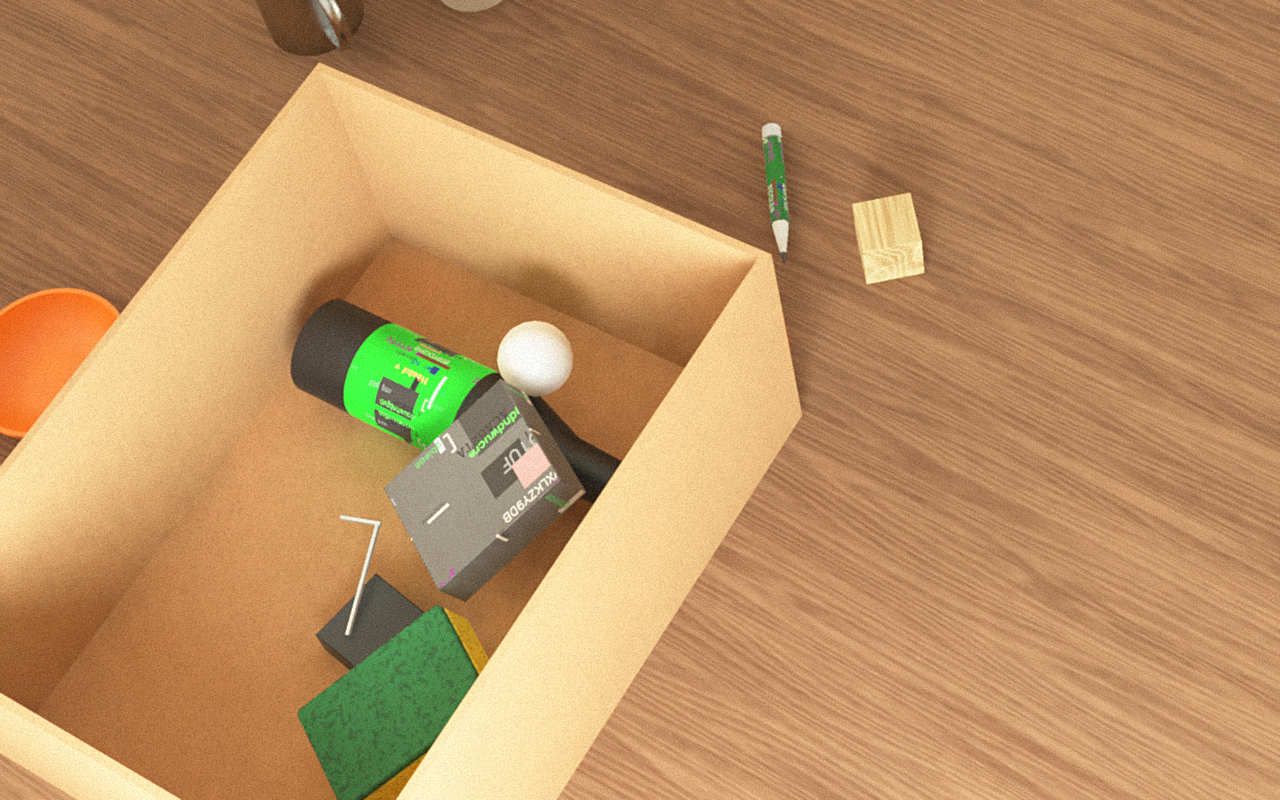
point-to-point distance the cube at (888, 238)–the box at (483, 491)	1 ft
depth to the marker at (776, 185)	5 ft
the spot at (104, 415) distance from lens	4 ft
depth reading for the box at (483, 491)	4 ft
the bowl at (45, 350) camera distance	5 ft
